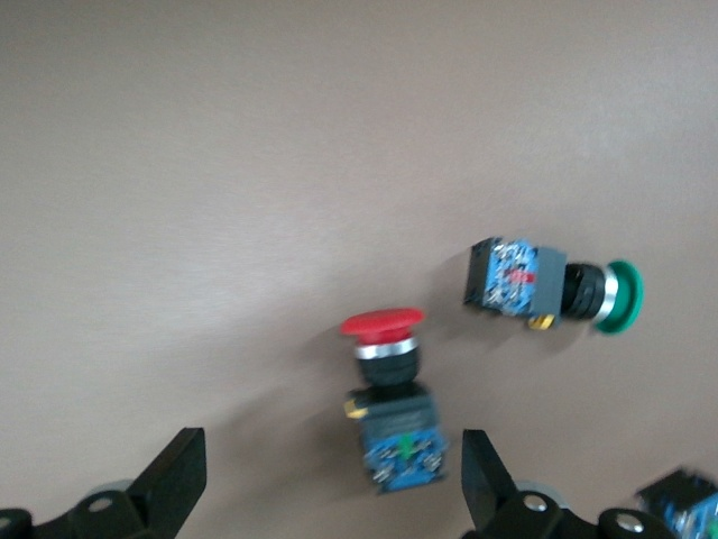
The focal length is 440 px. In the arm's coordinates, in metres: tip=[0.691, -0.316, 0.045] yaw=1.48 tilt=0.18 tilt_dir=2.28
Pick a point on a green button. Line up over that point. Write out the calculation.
Green button: at (555, 285)
Going straight down, the gripper lands at: (328, 400)
Gap right in the image ≈ 0.113 m
Gap up in the image ≈ 0.057 m
Image right, in the arm's axes = (cos(yaw), sin(yaw)) = (cos(1.48), sin(1.48)) = (0.091, 0.996)
Image up, in the arm's axes = (-sin(yaw), cos(yaw)) = (-0.996, 0.091)
Move = gap right * image right + gap up * image up = 0.113 * (0.091, 0.996) + 0.057 * (-0.996, 0.091) = (-0.046, 0.118) m
Goal = tip + move = (0.691, -0.316) + (-0.046, 0.118) = (0.645, -0.198) m
Length of the move = sqrt((-0.046)^2 + 0.118^2) = 0.127 m
Lined up already (within 0.02 m)? 0.127 >= 0.02, so no
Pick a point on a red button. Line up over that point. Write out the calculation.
Red button: at (392, 398)
Going straight down, the gripper lands at: (328, 400)
Gap right in the image ≈ 0.029 m
Gap up in the image ≈ 0.006 m
Image right, in the arm's axes = (cos(yaw), sin(yaw)) = (cos(1.48), sin(1.48)) = (0.091, 0.996)
Image up, in the arm's axes = (-sin(yaw), cos(yaw)) = (-0.996, 0.091)
Move = gap right * image right + gap up * image up = 0.029 * (0.091, 0.996) + 0.006 * (-0.996, 0.091) = (-0.003, 0.029) m
Goal = tip + move = (0.691, -0.316) + (-0.003, 0.029) = (0.688, -0.287) m
Length of the move = sqrt((-0.003)^2 + 0.029^2) = 0.029 m
Lined up already (within 0.02 m)? 0.029 >= 0.02, so no
